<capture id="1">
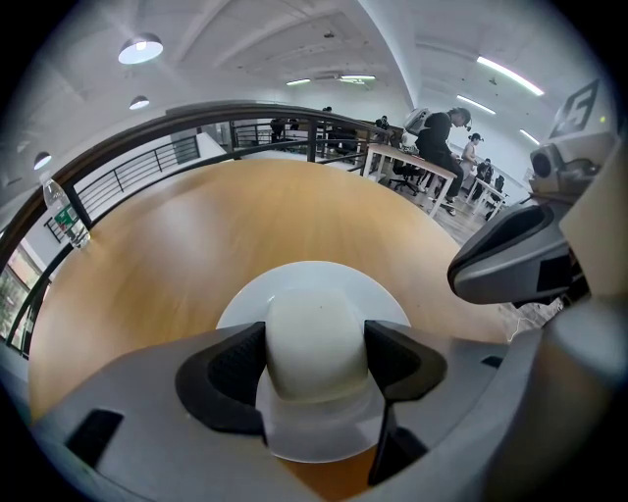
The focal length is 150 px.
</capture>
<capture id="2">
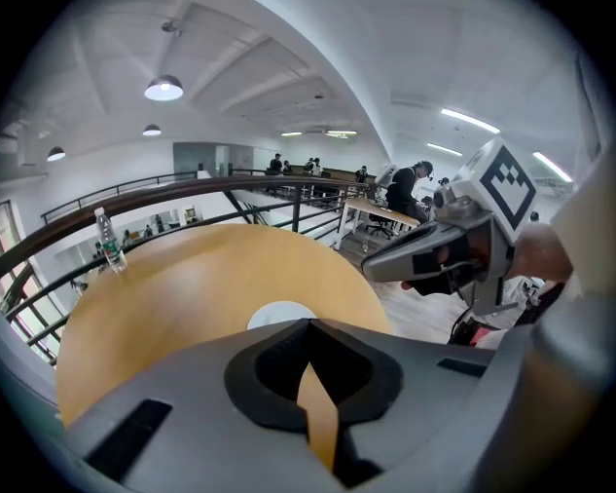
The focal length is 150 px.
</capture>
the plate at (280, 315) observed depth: 0.31 meters
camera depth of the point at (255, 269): 0.44 meters
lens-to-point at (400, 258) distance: 0.13 meters
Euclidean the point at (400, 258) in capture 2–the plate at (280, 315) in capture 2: 0.27 meters
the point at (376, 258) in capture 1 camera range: 0.16 meters
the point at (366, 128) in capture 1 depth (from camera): 1.50 meters
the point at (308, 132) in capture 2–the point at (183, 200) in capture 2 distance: 5.78 meters
